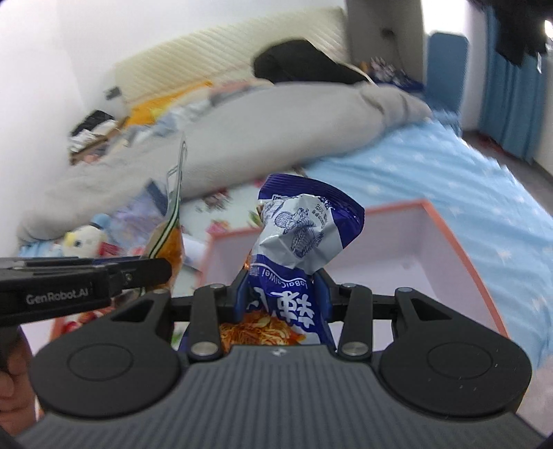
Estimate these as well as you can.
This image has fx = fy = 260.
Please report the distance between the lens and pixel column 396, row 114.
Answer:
74.2 centimetres
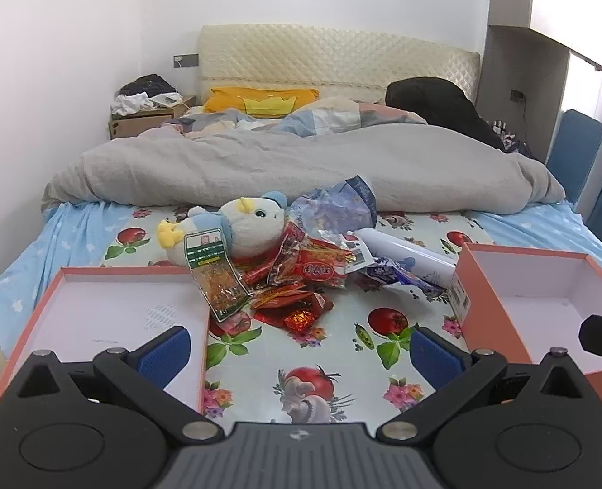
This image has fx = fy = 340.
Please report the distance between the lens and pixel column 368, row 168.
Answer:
88.9 centimetres
